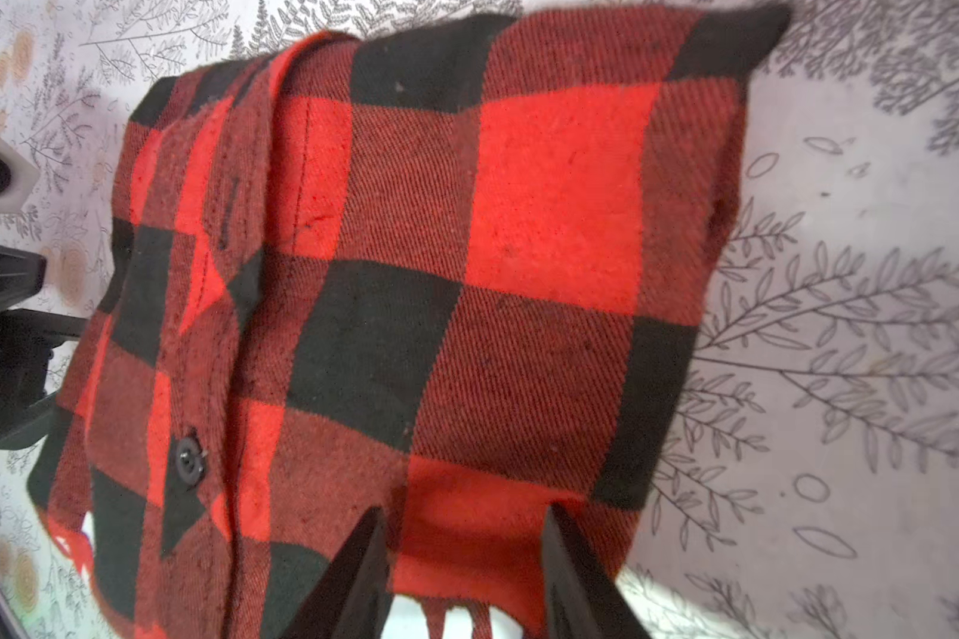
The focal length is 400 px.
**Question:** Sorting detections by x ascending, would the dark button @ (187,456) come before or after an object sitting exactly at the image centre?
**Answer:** before

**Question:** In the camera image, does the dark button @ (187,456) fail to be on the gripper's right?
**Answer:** yes

